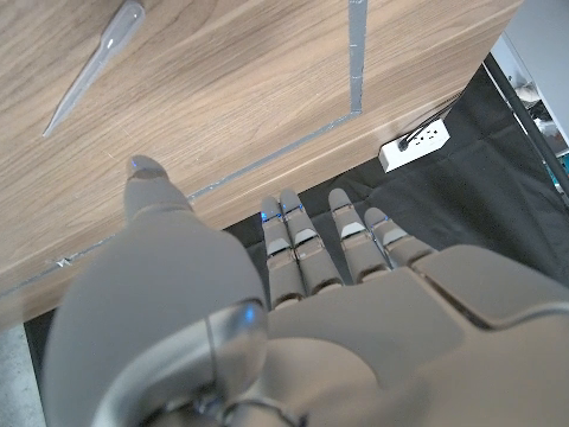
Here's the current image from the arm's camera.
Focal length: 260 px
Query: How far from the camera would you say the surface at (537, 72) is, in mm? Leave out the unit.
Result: 1129
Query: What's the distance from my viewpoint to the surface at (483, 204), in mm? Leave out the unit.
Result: 573
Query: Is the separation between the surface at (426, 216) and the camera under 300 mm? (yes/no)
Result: no
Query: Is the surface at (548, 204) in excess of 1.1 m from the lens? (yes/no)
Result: no
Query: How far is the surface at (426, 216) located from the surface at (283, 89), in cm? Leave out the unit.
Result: 47.2
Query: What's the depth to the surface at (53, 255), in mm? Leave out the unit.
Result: 496
